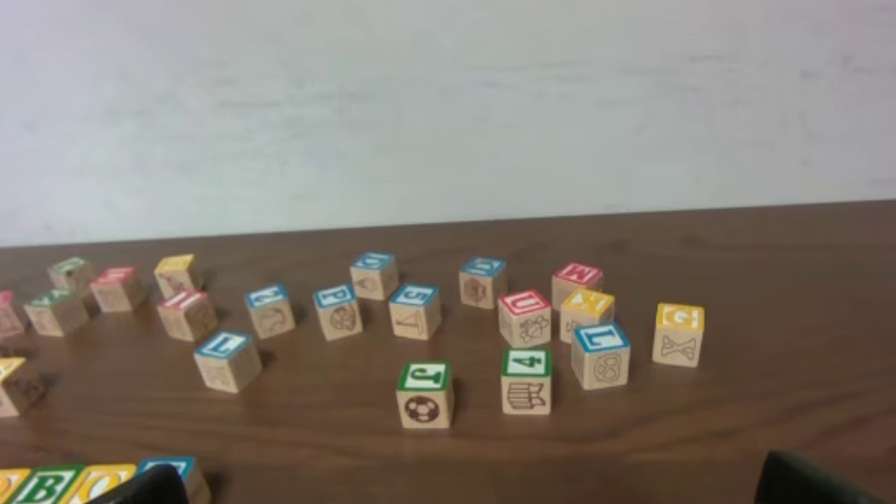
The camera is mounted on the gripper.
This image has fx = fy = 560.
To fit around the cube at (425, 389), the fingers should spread 3.3 cm.
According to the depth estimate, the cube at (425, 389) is 33.6 cm from the camera.
